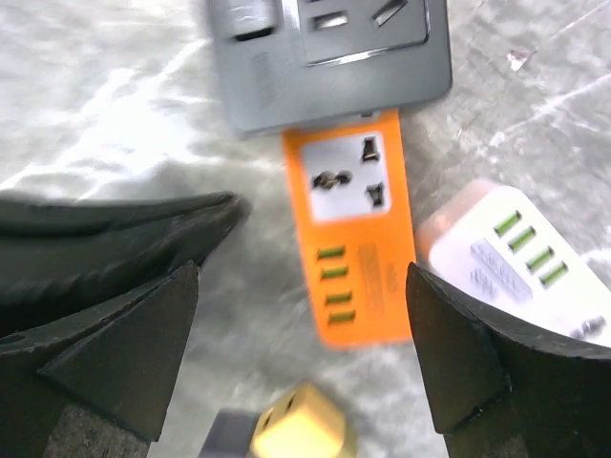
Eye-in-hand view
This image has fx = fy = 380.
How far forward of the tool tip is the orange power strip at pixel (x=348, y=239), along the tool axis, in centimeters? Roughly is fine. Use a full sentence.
Moving straight along its axis, the tool tip reaches the level of the orange power strip at pixel (x=348, y=239) after 2 centimeters.
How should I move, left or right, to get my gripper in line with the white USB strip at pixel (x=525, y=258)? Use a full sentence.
The white USB strip at pixel (x=525, y=258) lies to the gripper's right.
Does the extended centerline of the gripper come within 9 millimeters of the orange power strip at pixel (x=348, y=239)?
No
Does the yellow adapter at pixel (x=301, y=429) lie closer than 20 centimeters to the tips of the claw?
Yes
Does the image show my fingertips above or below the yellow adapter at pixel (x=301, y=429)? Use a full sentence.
In the image, the fingertips are above the yellow adapter at pixel (x=301, y=429).
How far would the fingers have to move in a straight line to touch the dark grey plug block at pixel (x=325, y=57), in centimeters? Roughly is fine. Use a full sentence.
Distance from the claw tips to the dark grey plug block at pixel (x=325, y=57) is estimated at 8 centimeters.
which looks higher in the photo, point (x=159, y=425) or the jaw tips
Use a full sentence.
The jaw tips are higher in the photo.
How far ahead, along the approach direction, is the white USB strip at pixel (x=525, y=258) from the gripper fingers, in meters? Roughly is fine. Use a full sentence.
Ignoring sideways offset, the white USB strip at pixel (x=525, y=258) is ahead of the fingertips along the approach axis by 0.01 meters.
